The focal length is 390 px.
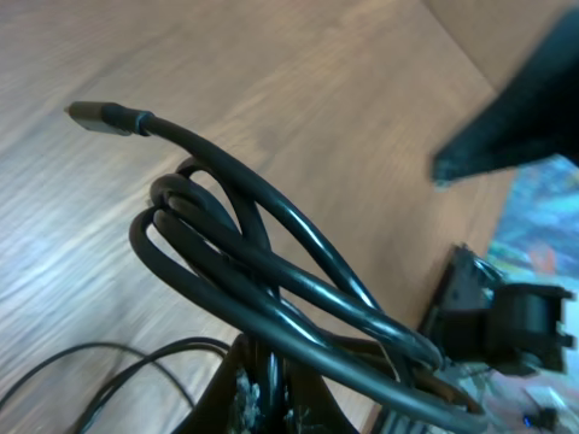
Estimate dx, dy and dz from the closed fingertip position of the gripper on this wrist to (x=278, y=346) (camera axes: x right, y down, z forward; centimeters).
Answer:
(0.2, -0.8, -1.8)

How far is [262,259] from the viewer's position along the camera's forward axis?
8.0 centimetres

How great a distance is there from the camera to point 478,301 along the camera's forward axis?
56.3 cm

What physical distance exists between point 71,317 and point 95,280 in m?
0.04

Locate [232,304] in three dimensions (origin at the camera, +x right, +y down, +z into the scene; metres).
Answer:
(-0.011, 0.017, 0.077)

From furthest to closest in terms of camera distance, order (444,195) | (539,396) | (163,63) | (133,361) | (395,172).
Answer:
1. (539,396)
2. (444,195)
3. (395,172)
4. (163,63)
5. (133,361)

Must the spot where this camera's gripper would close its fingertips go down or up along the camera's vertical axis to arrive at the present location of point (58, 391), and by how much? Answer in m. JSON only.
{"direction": "down", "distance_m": 0.107}

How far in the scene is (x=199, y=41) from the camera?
48.2 cm

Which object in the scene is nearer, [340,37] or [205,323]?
[205,323]

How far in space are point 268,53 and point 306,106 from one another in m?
0.09

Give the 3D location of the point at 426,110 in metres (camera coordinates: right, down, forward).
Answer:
(0.232, -0.182, 0.673)

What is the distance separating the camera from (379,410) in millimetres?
452

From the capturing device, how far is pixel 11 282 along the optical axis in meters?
0.31

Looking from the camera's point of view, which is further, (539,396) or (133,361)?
(539,396)

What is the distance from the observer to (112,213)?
0.37 m

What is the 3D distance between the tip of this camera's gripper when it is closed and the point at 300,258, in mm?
365

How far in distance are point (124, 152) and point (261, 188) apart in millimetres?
351

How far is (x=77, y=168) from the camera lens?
1.201ft

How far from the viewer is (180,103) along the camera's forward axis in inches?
17.42

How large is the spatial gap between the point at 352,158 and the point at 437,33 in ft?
1.32

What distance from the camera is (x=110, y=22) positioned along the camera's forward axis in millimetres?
428

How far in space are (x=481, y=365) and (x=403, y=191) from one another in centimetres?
25.5

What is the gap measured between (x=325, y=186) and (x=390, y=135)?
0.17 meters

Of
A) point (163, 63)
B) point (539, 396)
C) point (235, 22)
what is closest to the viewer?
point (163, 63)

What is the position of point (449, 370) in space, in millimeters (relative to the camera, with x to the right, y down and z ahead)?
(191, 184, 473)

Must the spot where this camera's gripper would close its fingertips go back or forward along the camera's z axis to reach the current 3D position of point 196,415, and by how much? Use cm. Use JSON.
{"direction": "back", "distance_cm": 3.7}

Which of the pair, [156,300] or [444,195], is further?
[444,195]
